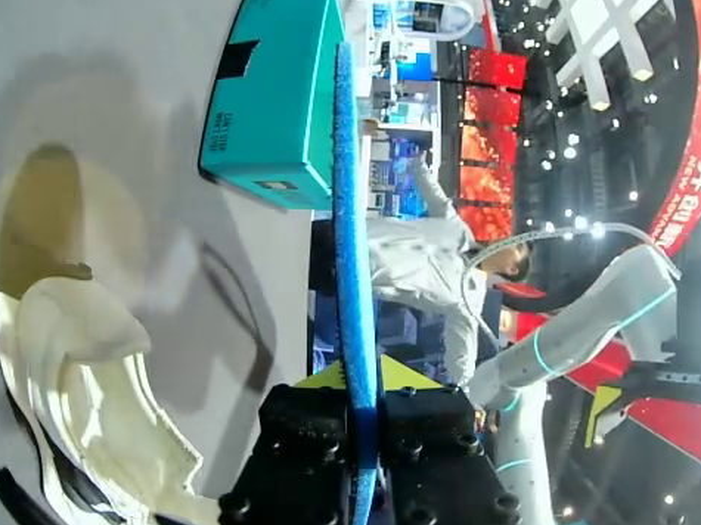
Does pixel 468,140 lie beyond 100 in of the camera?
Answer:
Yes.
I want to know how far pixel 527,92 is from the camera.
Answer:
~507.9 cm.
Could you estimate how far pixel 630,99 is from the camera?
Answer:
~250.6 cm.
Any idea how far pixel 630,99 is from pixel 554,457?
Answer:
~592.6 cm.
